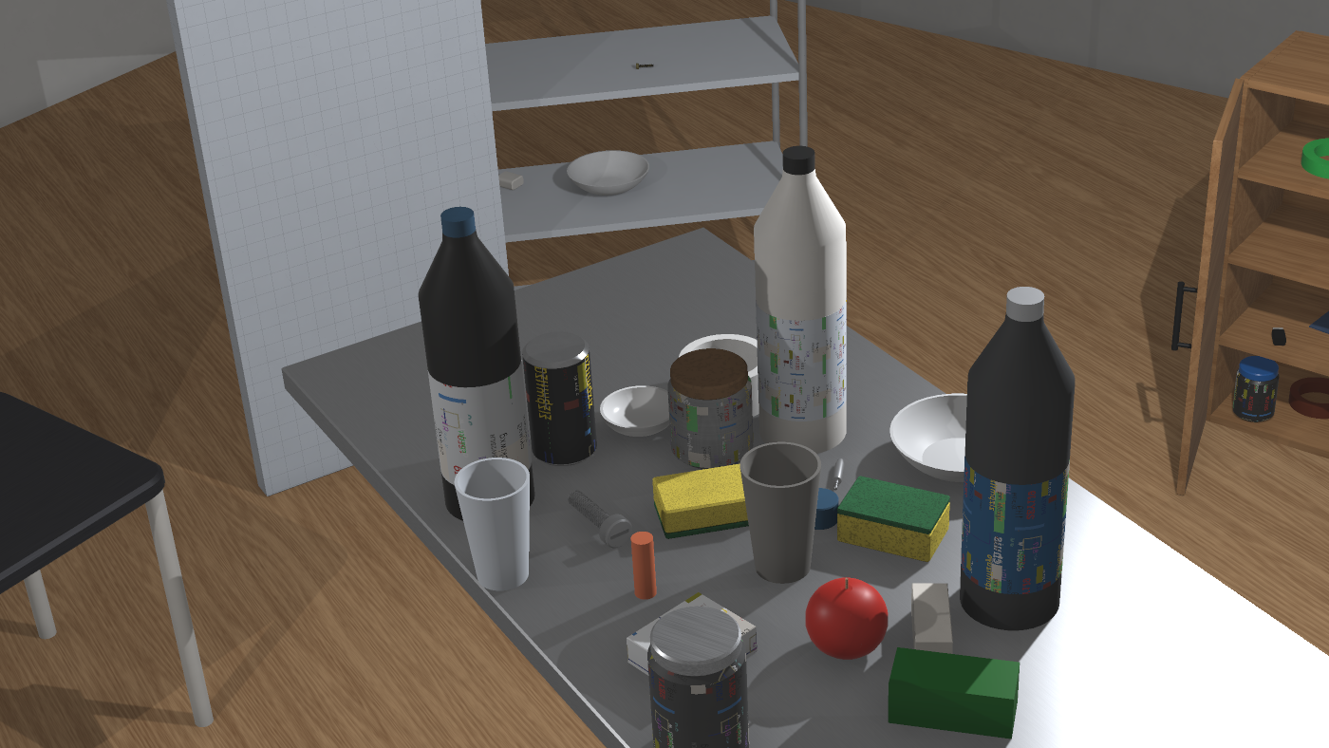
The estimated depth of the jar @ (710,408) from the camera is 1.93 meters.
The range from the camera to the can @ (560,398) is 1.94 meters.
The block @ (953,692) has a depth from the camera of 1.61 meters.
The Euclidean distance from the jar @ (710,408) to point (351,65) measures 1.56 meters.
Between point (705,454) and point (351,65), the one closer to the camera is point (705,454).
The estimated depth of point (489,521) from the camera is 1.77 meters.
